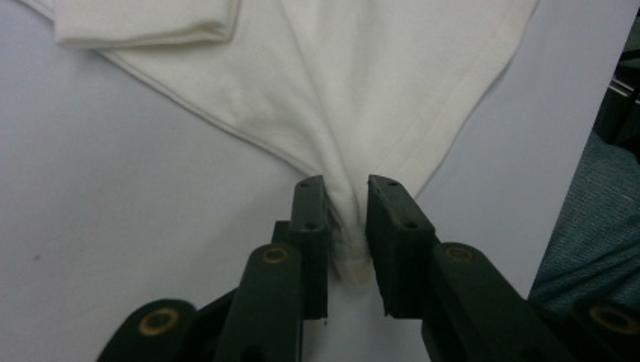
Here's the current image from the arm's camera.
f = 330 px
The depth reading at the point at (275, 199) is 4 inches.
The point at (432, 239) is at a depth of 3 inches.
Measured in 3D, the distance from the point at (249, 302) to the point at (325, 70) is 3 inches.
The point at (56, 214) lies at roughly 4 inches from the camera.
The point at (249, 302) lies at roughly 2 inches from the camera.
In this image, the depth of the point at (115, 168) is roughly 4 inches.
